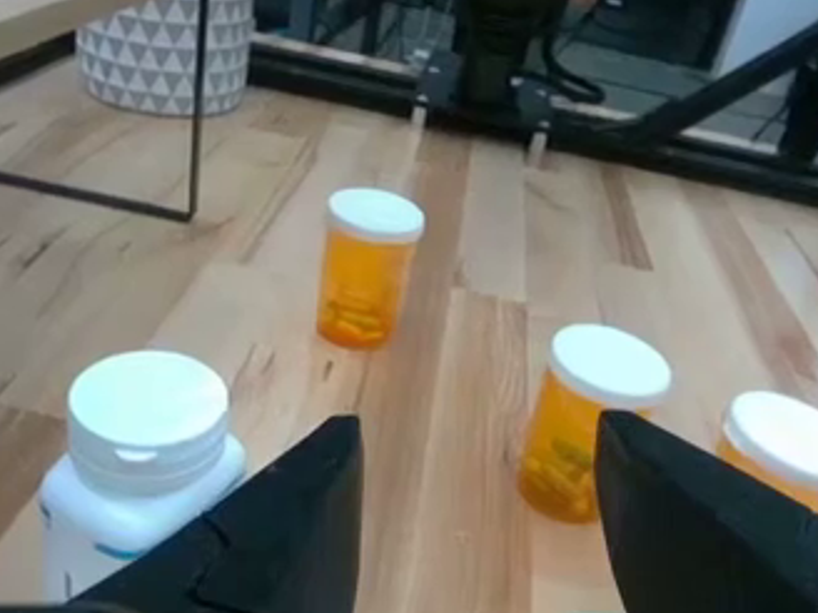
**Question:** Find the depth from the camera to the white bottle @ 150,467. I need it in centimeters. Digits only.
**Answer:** 19.1

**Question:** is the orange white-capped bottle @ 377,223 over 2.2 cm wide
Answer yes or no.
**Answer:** yes

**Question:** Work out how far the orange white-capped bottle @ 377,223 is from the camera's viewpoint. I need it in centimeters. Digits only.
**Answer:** 36.3

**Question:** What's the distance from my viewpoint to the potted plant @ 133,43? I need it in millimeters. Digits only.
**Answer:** 583

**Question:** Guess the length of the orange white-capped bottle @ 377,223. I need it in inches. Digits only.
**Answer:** 3.0

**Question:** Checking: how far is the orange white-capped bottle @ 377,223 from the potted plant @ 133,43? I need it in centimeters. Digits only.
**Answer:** 32.6

